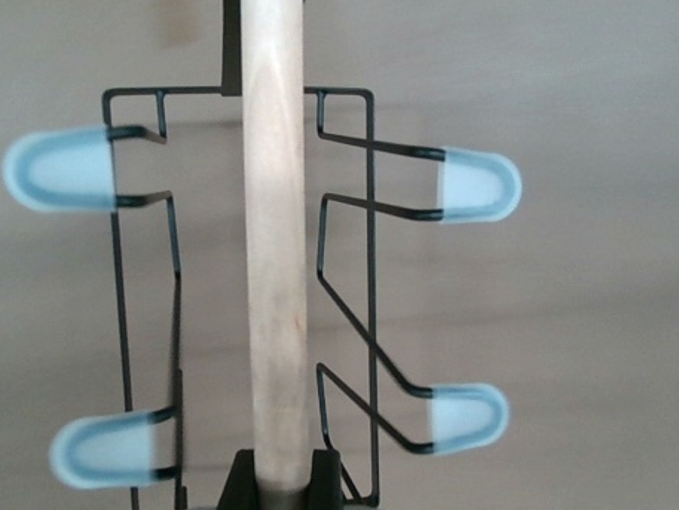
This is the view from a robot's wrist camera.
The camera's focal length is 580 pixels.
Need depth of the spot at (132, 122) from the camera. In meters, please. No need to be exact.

It's 0.36 meters away.

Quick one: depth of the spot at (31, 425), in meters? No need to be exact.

0.39 meters or so.

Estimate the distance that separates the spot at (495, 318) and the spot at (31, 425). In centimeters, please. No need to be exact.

Looks like 33 centimeters.

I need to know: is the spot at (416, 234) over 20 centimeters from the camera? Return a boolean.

True

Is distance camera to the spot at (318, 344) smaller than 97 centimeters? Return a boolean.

True

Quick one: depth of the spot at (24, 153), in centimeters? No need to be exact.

The depth is 13 centimeters.

